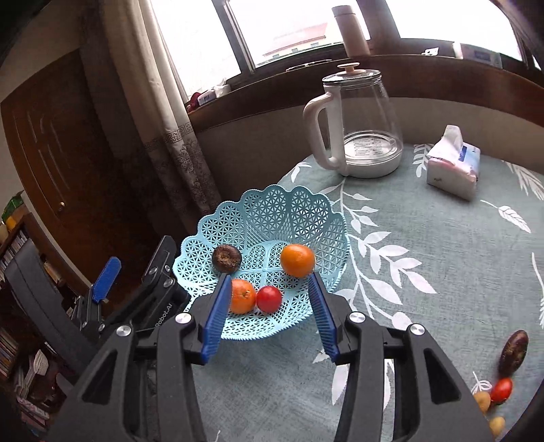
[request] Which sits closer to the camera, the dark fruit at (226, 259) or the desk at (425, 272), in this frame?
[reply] the desk
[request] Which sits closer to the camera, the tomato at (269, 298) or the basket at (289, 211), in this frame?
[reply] the tomato
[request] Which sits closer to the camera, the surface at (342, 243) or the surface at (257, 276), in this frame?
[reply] the surface at (342, 243)
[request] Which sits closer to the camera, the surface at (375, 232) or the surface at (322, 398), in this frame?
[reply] the surface at (322, 398)
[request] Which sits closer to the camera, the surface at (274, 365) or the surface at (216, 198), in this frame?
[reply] the surface at (274, 365)
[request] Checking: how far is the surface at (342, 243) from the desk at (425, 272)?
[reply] 109 millimeters
